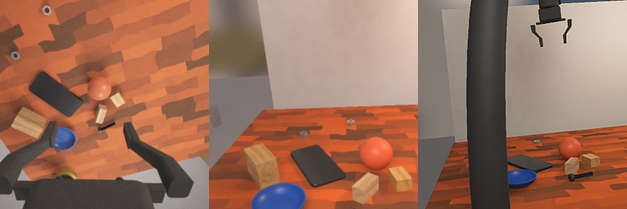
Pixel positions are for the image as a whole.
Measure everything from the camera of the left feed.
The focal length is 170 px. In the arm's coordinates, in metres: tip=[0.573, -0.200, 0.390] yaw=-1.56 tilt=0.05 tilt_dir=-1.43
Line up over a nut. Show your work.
Nut: pixel (44, 11)
Going straight down, the gripper lands at: (85, 57)
Gap right in the image ≈ -0.098 m
Gap up in the image ≈ 0.111 m
Image right, in the arm's axes = (cos(yaw), sin(yaw)) = (cos(-1.56), sin(-1.56)) = (0.011, -1.000)
Image up, in the arm's axes = (-sin(yaw), cos(yaw)) = (1.000, 0.011)
Move = gap right × image right + gap up × image up = -0.098 × (0.011, -1.000) + 0.111 × (1.000, 0.011) = (0.110, 0.099) m
New position = tip + move = (0.573, -0.200) + (0.110, 0.099) = (0.683, -0.101) m
Length of the move = √(0.110² + 0.099²) = 0.148 m
Lined up to begin with (within 0.02 m)? 0.148 ≥ 0.02, so no
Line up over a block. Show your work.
Block: pixel (117, 98)
Going straight down, the gripper lands at: (85, 57)
Gap right in the image ≈ 0.093 m
Gap up in the image ≈ -0.113 m
Image right, in the arm's axes = (cos(yaw), sin(yaw)) = (cos(-1.56), sin(-1.56)) = (0.011, -1.000)
Image up, in the arm's axes = (-sin(yaw), cos(yaw)) = (1.000, 0.011)
Move = gap right × image right + gap up × image up = 0.093 × (0.011, -1.000) + (-0.113) × (1.000, 0.011) = (-0.112, -0.094) m
New position = tip + move = (0.573, -0.200) + (-0.112, -0.094) = (0.461, -0.294) m
Length of the move = √((-0.112)² + (-0.094)²) = 0.146 m
Lined up to begin with (within 0.02 m)? 0.146 ≥ 0.02, so no
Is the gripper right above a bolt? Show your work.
Bolt: pixel (105, 127)
Going straight down, the gripper lands at: (85, 57)
Gap right in the image ≈ 0.067 m
Gap up in the image ≈ -0.224 m
Image right, in the arm's axes = (cos(yaw), sin(yaw)) = (cos(-1.56), sin(-1.56)) = (0.011, -1.000)
Image up, in the arm's axes = (-sin(yaw), cos(yaw)) = (1.000, 0.011)
Move = gap right × image right + gap up × image up = 0.067 × (0.011, -1.000) + (-0.224) × (1.000, 0.011) = (-0.223, -0.069) m
New position = tip + move = (0.573, -0.200) + (-0.223, -0.069) = (0.350, -0.269) m
Length of the move = √((-0.223)² + (-0.069)²) = 0.233 m
Lined up (within 0.02 m)? 0.233 ≥ 0.02, so no
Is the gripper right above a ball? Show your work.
Ball: pixel (99, 88)
Going straight down, the gripper lands at: (85, 57)
Gap right in the image ≈ 0.034 m
Gap up in the image ≈ -0.066 m
Image right, in the arm's axes = (cos(yaw), sin(yaw)) = (cos(-1.56), sin(-1.56)) = (0.011, -1.000)
Image up, in the arm's axes = (-sin(yaw), cos(yaw)) = (1.000, 0.011)
Move = gap right × image right + gap up × image up = 0.034 × (0.011, -1.000) + (-0.066) × (1.000, 0.011) = (-0.066, -0.035) m
New position = tip + move = (0.573, -0.200) + (-0.066, -0.035) = (0.507, -0.235) m
Length of the move = √((-0.066)² + (-0.035)²) = 0.075 m
Lined up (within 0.02 m)? 0.075 ≥ 0.02, so no
